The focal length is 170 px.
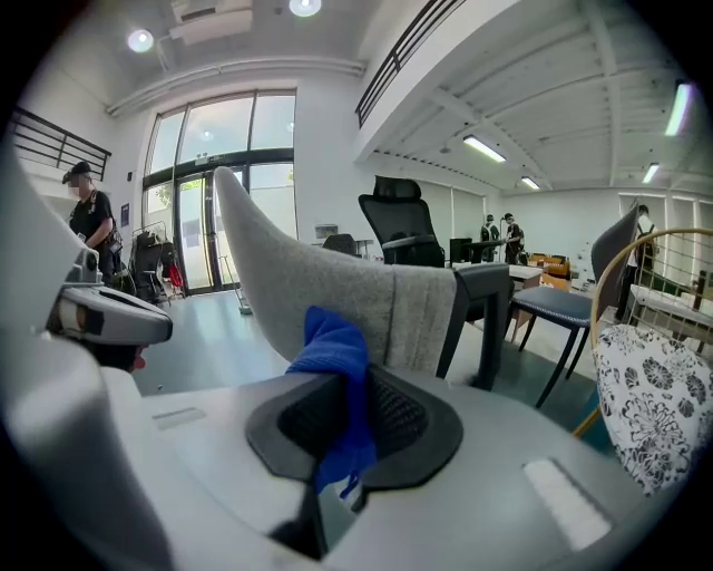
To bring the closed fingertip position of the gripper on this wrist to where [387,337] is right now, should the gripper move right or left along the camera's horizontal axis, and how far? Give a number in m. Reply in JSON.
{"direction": "right", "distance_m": 0.028}

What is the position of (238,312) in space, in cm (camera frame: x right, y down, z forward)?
(-147.8, 38.2, 176.1)

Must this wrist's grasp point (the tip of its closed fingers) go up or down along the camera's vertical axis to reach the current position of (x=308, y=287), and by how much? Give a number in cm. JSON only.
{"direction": "up", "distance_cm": 4.8}

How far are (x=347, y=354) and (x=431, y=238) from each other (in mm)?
487

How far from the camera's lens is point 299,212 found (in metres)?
2.81

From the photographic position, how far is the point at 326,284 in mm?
128

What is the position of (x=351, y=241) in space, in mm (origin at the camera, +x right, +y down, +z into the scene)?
(-107, -454, 1878)

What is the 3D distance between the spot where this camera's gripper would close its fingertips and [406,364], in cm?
5.5

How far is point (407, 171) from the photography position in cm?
322.1

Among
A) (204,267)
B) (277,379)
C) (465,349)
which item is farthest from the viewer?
(204,267)

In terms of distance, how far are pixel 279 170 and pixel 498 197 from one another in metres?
6.43

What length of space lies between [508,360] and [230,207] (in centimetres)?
124.9

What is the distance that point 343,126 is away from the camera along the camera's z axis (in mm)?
2607

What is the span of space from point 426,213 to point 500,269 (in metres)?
1.01

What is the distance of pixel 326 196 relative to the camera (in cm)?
287.2

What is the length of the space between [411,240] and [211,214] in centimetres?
375.6

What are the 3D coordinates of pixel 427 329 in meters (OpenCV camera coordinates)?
(0.053, 0.039, 0.127)

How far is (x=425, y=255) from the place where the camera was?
95.0cm

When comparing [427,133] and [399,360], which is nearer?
[399,360]

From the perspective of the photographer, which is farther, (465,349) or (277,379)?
(465,349)

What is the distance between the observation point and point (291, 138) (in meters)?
2.56

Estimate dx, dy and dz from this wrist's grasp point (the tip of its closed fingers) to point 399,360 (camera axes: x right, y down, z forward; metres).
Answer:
(0.039, 0.013, 0.024)

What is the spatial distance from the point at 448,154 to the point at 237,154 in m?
4.18

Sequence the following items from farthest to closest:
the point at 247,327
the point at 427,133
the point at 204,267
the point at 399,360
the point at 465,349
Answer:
the point at 204,267
the point at 427,133
the point at 247,327
the point at 465,349
the point at 399,360

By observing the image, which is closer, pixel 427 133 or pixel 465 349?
pixel 465 349

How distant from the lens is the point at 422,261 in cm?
94.3

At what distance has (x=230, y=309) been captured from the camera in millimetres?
1860
